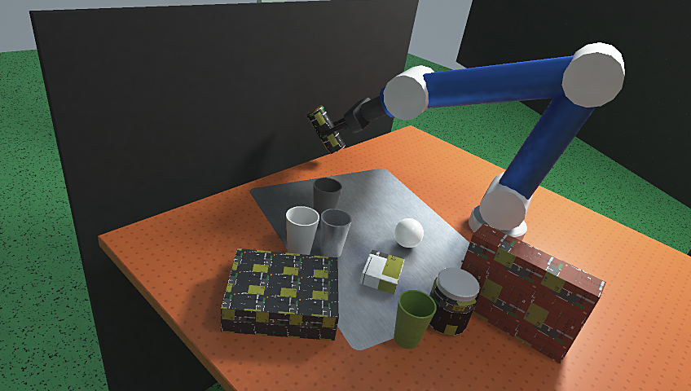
A straight line from the cup located at (333, 234) to the box located at (382, 271) would be 12.5 cm long.
The z-distance from the camera to the surface at (429, 144) is 156.6 cm.
In camera coordinates, the box located at (382, 271) has a depth of 93.5 cm.
The z-distance from the camera to the cup located at (333, 234) is 94.8 cm.
Of the two, the surface at (550, 243) and the surface at (447, 293), the one nearest the camera is the surface at (447, 293).
For the surface at (450, 261) versus the surface at (24, 324), the deeper object is the surface at (24, 324).
The surface at (343, 177) has a depth from the camera of 129.5 cm.
